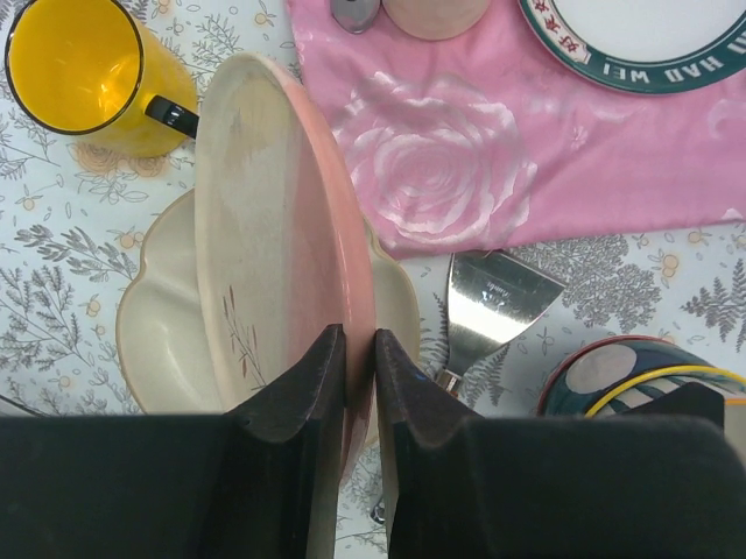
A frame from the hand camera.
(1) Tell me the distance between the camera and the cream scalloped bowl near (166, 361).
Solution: About 31.9 centimetres from the camera.
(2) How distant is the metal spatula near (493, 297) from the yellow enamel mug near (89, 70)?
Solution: approx 34.0 centimetres
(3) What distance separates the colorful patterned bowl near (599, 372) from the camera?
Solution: Roughly 25.6 centimetres from the viewpoint.
